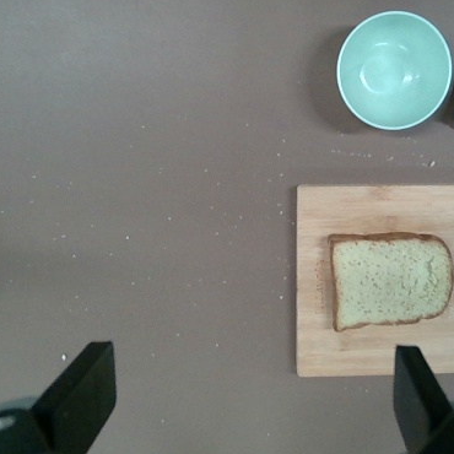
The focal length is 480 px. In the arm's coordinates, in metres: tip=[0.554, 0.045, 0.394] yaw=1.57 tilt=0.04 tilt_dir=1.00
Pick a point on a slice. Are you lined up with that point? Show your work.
Slice: pixel (392, 276)
Going straight down, the gripper lands at: (267, 189)
Offset right in the image: about 0.141 m
Offset up in the image: about -0.101 m
Image right, in the arm's axes = (cos(yaw), sin(yaw)) = (cos(1.57), sin(1.57)) = (0.001, 1.000)
Image up, in the arm's axes = (-sin(yaw), cos(yaw)) = (-1.000, 0.001)
Move = offset right * image right + offset up * image up = 0.141 * (0.001, 1.000) + (-0.101) * (-1.000, 0.001) = (0.101, 0.141) m
New position = tip + move = (0.554, 0.045) + (0.101, 0.141) = (0.655, 0.186) m
Length of the move = sqrt(0.101^2 + 0.141^2) = 0.173 m
Lined up (within 0.02 m)? 0.173 >= 0.02, so no
